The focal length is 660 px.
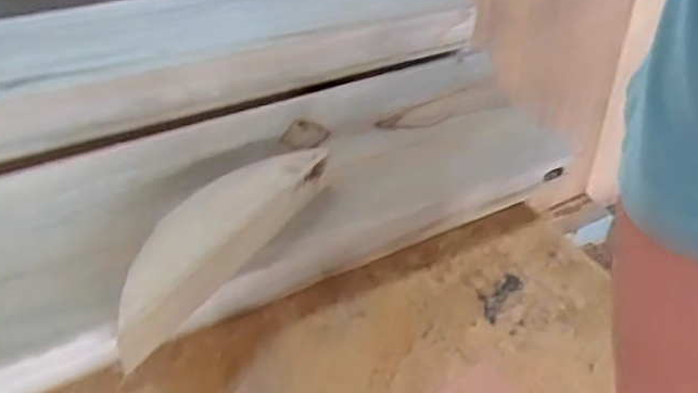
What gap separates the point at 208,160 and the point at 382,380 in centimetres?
26.7

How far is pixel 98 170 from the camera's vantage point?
59.7cm

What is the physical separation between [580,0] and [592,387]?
1.076m

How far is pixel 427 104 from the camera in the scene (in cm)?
74.2

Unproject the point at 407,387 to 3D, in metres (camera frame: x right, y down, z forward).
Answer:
(0.046, 0.150, 0.521)

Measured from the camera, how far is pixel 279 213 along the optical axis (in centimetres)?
58.1

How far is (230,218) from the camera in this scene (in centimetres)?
54.4

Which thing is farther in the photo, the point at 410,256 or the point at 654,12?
the point at 654,12

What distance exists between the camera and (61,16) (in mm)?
740

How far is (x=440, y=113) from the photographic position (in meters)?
0.742

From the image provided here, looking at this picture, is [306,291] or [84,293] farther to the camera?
[306,291]

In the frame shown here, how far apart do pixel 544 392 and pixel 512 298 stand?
0.099 m

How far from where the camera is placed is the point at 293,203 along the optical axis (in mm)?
591

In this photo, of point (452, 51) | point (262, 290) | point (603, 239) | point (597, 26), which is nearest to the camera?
point (262, 290)

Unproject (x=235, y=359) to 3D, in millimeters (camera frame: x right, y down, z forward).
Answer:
(-93, 133, 540)

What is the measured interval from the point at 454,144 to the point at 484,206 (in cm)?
7.8

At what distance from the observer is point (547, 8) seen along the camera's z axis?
1.357m

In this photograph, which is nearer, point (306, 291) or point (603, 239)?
point (306, 291)

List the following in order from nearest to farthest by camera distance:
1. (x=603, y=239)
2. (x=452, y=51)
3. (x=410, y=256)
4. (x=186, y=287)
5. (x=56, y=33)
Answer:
(x=186, y=287)
(x=410, y=256)
(x=56, y=33)
(x=452, y=51)
(x=603, y=239)

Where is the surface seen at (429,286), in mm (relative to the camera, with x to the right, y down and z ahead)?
(74, 82, 608)

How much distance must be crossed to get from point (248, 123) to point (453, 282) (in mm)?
253

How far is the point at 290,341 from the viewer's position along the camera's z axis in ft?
1.823

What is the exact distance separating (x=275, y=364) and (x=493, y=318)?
19.5 centimetres
